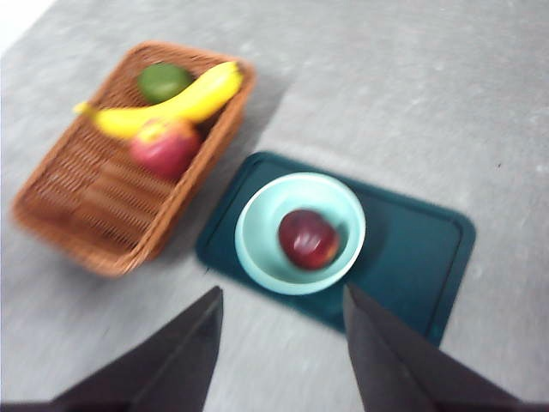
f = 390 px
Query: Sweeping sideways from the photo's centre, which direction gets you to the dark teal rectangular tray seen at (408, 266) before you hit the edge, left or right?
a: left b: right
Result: b
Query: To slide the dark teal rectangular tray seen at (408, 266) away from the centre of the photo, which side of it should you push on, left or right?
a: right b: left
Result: b
